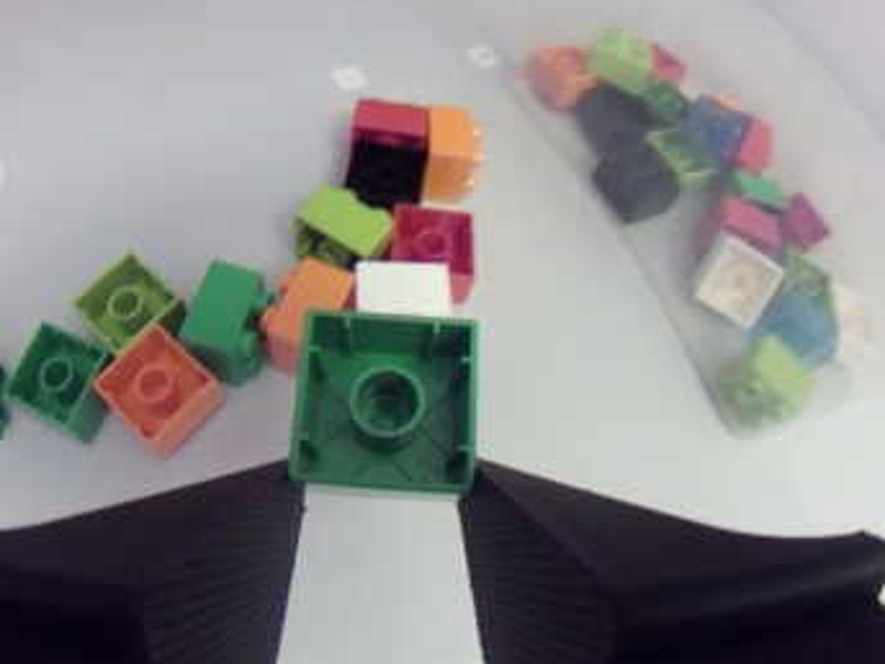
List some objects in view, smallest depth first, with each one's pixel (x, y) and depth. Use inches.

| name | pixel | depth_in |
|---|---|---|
| red toy block | [803, 227] | 6.0 |
| lime green toy block | [767, 194] | 6.4 |
| lime green toy block | [55, 374] | 7.2 |
| red toy block | [734, 214] | 7.2 |
| lime green toy block | [219, 328] | 7.2 |
| orange toy block | [160, 392] | 7.4 |
| lime green toy block | [765, 384] | 7.5 |
| white toy block | [734, 279] | 7.6 |
| orange toy block | [315, 284] | 7.7 |
| white toy block | [392, 286] | 7.8 |
| lime green toy block | [127, 297] | 7.9 |
| lime green toy block | [333, 227] | 8.2 |
| lime green toy block | [616, 57] | 8.4 |
| red toy block | [423, 235] | 8.7 |
| orange toy block | [454, 155] | 9.2 |
| red toy block | [394, 124] | 9.4 |
| orange toy block | [559, 75] | 10.1 |

